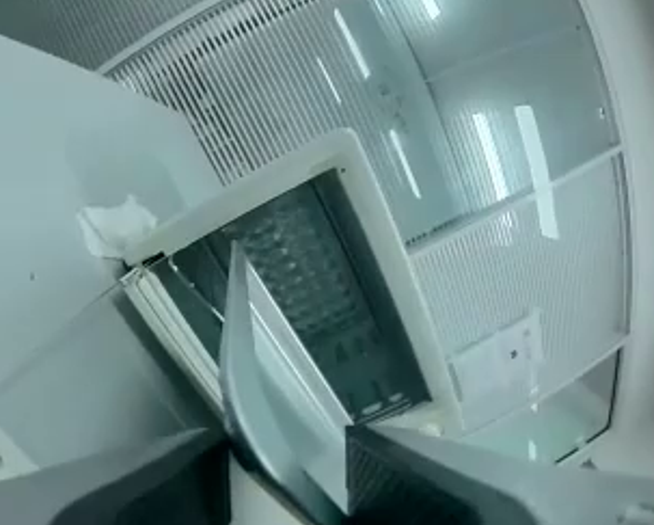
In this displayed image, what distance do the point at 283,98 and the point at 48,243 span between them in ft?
3.070

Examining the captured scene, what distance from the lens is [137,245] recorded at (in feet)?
0.906

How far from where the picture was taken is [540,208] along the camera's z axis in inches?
48.02

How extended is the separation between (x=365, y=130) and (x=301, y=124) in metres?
0.217

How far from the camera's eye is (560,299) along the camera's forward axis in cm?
136.7

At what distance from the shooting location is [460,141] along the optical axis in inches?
43.32

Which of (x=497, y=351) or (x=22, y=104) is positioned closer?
(x=22, y=104)

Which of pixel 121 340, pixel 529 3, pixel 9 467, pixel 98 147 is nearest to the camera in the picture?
pixel 9 467

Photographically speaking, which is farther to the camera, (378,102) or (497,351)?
(497,351)

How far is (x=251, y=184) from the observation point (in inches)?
10.99

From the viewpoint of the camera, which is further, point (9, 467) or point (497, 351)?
point (497, 351)

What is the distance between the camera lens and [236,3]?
86.2cm

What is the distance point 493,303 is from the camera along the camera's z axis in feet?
4.303

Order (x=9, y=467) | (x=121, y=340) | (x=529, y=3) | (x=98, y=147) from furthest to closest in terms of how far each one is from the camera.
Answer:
(x=529, y=3), (x=98, y=147), (x=121, y=340), (x=9, y=467)

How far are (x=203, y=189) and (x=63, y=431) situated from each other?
2.254 ft

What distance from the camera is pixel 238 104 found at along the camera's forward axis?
0.969 metres

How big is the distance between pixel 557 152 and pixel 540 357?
3.102 ft

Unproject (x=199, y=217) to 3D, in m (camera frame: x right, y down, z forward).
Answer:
(-0.116, -0.042, 0.280)

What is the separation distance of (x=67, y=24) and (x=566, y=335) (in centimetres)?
250.6

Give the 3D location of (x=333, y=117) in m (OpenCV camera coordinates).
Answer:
(0.029, -0.476, 1.022)

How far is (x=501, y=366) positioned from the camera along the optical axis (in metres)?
1.424

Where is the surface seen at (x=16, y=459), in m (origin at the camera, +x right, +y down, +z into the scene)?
(-0.172, 0.115, 0.117)

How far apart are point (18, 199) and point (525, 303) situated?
162.3cm
